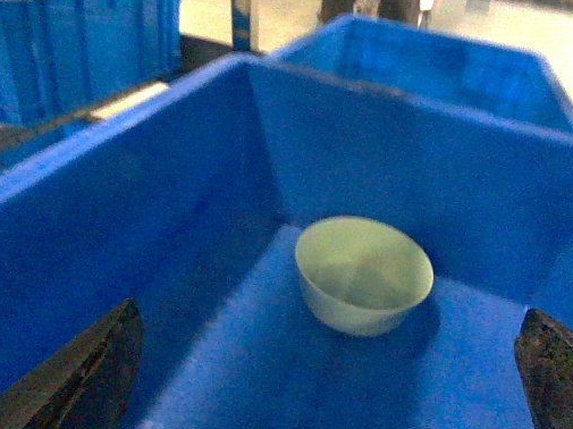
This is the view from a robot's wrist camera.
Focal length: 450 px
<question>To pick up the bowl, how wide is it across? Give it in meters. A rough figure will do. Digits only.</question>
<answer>0.12</answer>
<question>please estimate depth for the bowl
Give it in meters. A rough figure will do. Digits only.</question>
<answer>0.45</answer>
